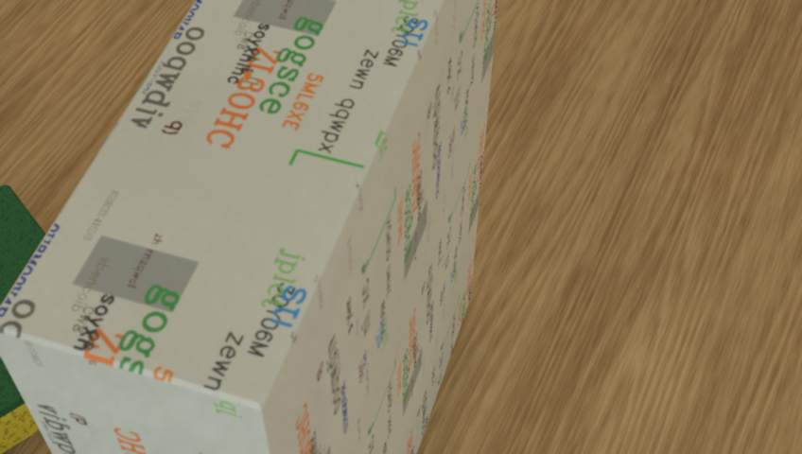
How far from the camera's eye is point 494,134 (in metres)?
0.493

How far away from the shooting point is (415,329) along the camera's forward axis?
0.327m

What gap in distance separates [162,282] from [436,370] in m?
0.205

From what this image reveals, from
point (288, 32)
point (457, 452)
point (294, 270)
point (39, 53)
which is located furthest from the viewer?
point (39, 53)

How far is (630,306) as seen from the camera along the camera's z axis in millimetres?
440

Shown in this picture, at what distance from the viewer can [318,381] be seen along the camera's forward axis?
0.223 metres

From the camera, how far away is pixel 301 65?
0.771ft

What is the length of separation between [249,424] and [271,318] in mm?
18

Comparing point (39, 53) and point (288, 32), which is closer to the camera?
point (288, 32)

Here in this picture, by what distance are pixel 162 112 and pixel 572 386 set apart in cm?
23.5

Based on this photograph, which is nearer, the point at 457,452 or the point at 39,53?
the point at 457,452

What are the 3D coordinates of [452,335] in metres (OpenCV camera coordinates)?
(0.019, 0.039, 0.416)

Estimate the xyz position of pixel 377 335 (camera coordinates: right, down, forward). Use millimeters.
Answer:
(-5, 26, 272)

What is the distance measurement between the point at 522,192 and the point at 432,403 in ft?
0.353

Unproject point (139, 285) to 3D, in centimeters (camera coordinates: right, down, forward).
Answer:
(-4.6, 1.0, 20.2)

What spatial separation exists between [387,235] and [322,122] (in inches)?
1.47

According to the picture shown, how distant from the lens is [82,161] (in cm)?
48.3

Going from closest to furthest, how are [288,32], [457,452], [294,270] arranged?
[294,270], [288,32], [457,452]

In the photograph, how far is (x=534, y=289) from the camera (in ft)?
1.459

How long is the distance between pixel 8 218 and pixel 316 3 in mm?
230

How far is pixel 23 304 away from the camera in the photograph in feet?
0.655

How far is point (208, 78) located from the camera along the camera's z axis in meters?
0.233

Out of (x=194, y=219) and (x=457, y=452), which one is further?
(x=457, y=452)
